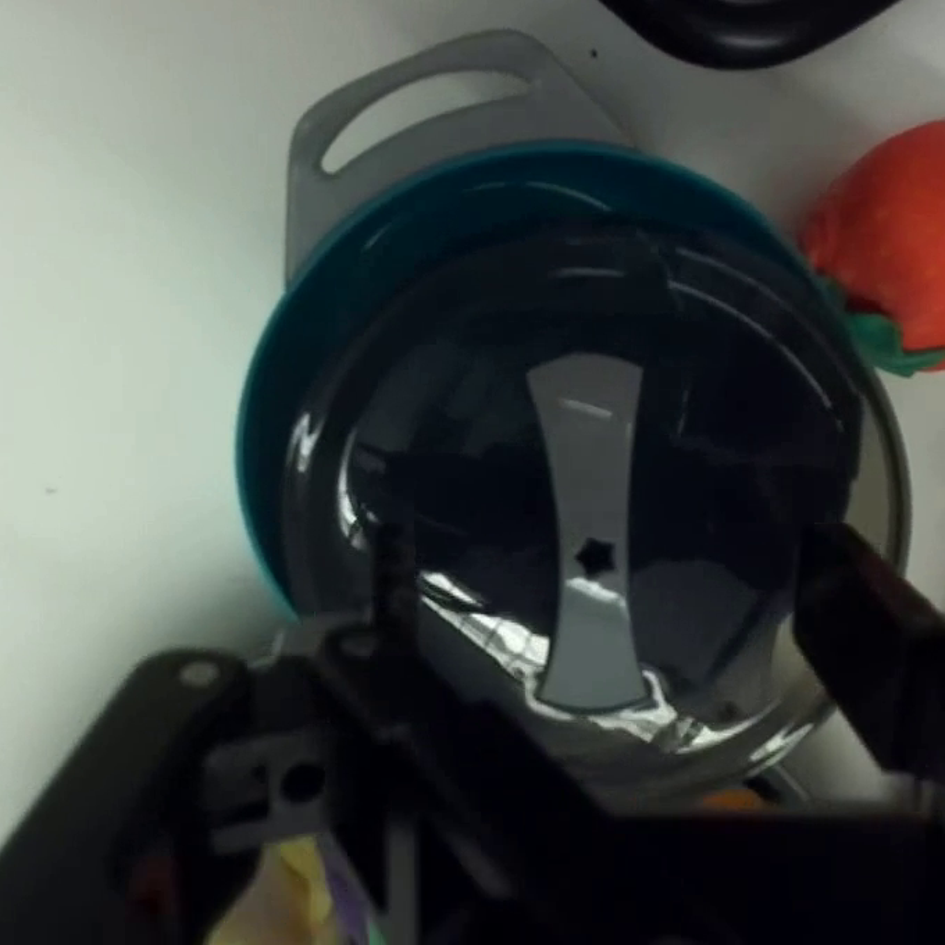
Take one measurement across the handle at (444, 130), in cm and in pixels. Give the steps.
Real size ≈ 5.0 cm
Opposite edges: (288, 194), (573, 78)
Size in pixels = √((573 - 288)² + (194 - 78)²) = 308 px
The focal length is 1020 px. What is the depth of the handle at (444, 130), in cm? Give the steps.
Depth = focal length × real size / size in pixels = 1020 × 5.0 / 308 = 16.6 cm
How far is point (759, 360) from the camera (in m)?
0.169
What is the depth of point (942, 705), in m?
0.105
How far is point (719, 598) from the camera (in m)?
0.175
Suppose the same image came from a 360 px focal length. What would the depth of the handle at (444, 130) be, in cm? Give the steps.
Depth = focal length × real size / size in pixels = 360 × 5.0 / 308 = 5.8 cm
